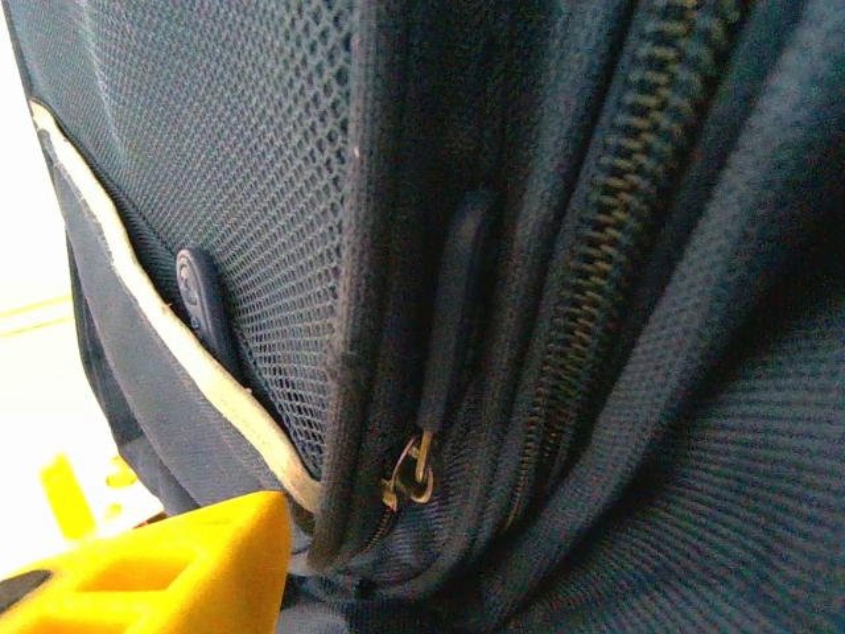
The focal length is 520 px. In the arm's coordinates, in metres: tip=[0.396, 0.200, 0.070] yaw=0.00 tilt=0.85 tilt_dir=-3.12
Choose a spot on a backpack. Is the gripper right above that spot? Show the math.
Backpack: pixel (473, 276)
Where the gripper would land: (443, 510)
Offset right in the picture: about 0.002 m
Offset up in the picture: about 0.045 m
Picture right, in the arm's axes = (cos(yaw), sin(yaw)) = (cos(0.00), sin(0.00)) = (1.000, 0.000)
Picture up, in the arm's axes = (-sin(yaw), cos(yaw)) = (0.000, 1.000)
Move = offset right * picture right + offset up * picture up = 0.002 * (1.000, 0.000) + 0.045 * (0.000, 1.000) = (0.002, 0.045) m
New position = tip + move = (0.396, 0.200) + (0.002, 0.045) = (0.398, 0.245) m
Distance to move = sqrt(0.002^2 + 0.045^2) = 0.045 m
Lined up (within 0.02 m)? 0.045 >= 0.02, so no
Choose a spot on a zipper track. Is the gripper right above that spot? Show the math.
Zipper track: pixel (679, 58)
Where the gripper would land: (443, 510)
Offset right in the picture: about 0.022 m
Offset up in the picture: about 0.074 m
Picture right, in the arm's axes = (cos(yaw), sin(yaw)) = (cos(0.00), sin(0.00)) = (1.000, 0.000)
Picture up, in the arm's axes = (-sin(yaw), cos(yaw)) = (0.000, 1.000)
Move = offset right * picture right + offset up * picture up = 0.022 * (1.000, 0.000) + 0.074 * (0.000, 1.000) = (0.022, 0.074) m
New position = tip + move = (0.396, 0.200) + (0.022, 0.074) = (0.418, 0.274) m
Distance to move = sqrt(0.022^2 + 0.074^2) = 0.077 m
Lined up (within 0.02 m)? 0.077 >= 0.02, so no
